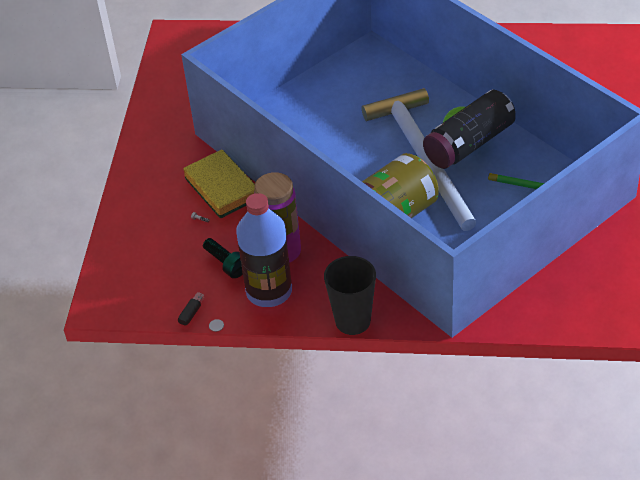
Q1. Please tell me how long the jar located at (469, 129) is.
A1. 16 centimeters

Q2. Would a 9 centimeters slot accommodate the jar located at (469, 129) widthwise? (yes/no)
A2. Yes

Q3. how far away is the sponge located at (220, 183) from the camera in this shot
A3. 208 centimeters

